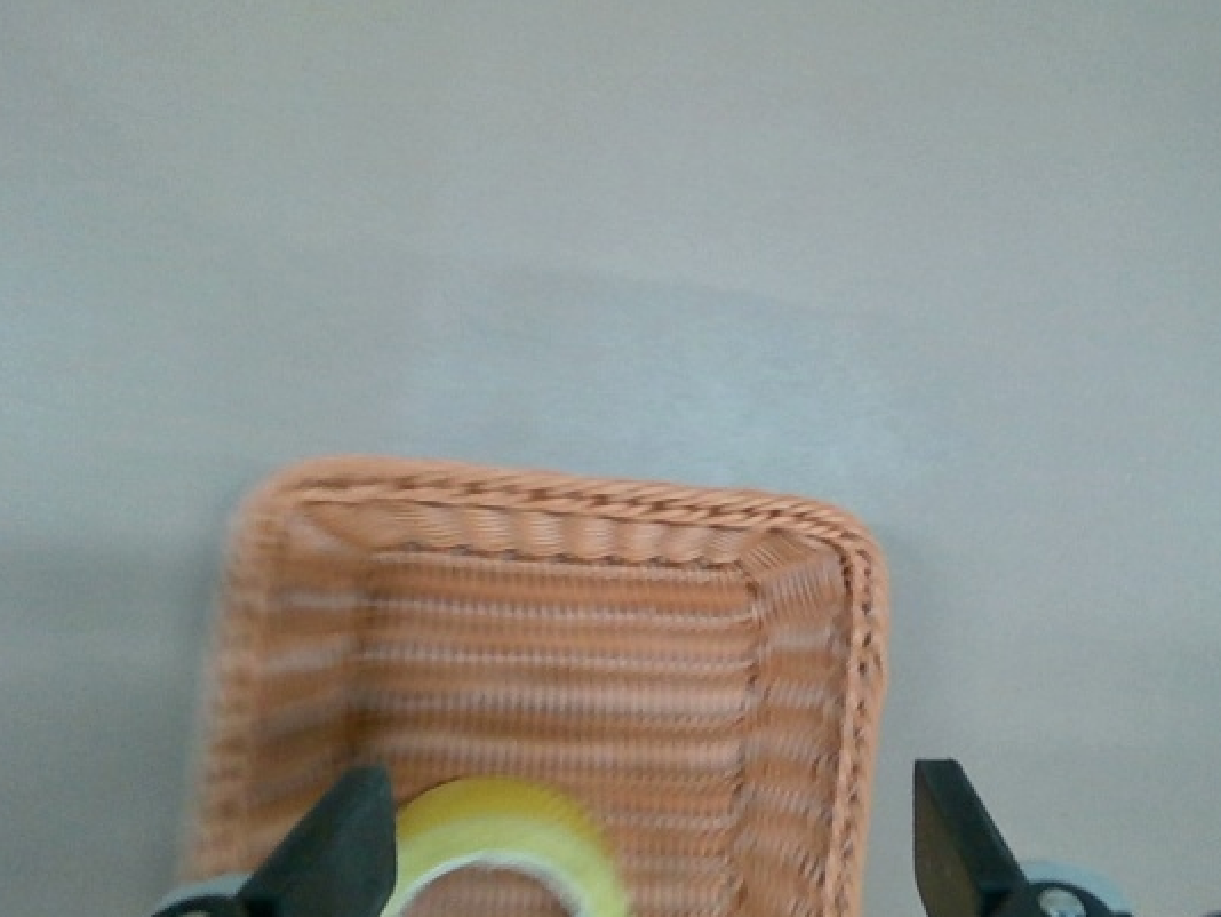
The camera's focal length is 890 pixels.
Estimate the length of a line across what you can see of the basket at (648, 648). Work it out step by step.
Physical size ≈ 24.3 cm
Edge pixels: (211, 696), (869, 763)
Size in the image = √((869 − 211)² + (763 − 696)²) = 661 px
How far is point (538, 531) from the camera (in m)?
0.360
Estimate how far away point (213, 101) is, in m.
0.370
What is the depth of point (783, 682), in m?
0.382
